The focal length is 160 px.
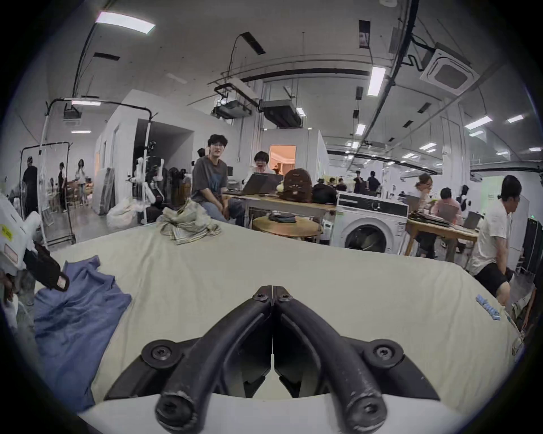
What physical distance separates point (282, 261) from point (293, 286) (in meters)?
0.166

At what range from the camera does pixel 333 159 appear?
279.87 inches

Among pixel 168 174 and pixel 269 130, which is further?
pixel 269 130

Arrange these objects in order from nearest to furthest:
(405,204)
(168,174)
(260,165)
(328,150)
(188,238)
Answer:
(188,238) < (405,204) < (260,165) < (168,174) < (328,150)

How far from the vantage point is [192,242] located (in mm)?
676

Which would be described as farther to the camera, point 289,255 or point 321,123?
point 321,123

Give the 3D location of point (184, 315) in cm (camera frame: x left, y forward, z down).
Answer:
(19.7, 28.6, 22.2)

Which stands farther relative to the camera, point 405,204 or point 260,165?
point 260,165

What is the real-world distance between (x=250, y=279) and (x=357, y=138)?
326.21 inches

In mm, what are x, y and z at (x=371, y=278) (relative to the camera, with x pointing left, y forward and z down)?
(-376, 503, 231)

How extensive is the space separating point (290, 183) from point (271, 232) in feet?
1.547

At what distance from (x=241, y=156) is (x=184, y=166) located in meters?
2.305

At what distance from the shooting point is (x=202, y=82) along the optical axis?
389.2 cm

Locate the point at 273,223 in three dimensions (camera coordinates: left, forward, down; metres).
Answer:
(-0.018, 1.730, 0.069)

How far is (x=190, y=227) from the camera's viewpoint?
0.713 metres

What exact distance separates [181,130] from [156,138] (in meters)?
1.065

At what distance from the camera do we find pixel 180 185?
13.525ft

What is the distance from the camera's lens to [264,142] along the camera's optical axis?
6.126m

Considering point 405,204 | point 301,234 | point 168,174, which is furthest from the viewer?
point 168,174

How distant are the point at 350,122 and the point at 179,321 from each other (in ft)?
27.600

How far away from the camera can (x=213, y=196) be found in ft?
5.347

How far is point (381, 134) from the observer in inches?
235.62

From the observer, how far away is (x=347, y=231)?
1149 mm
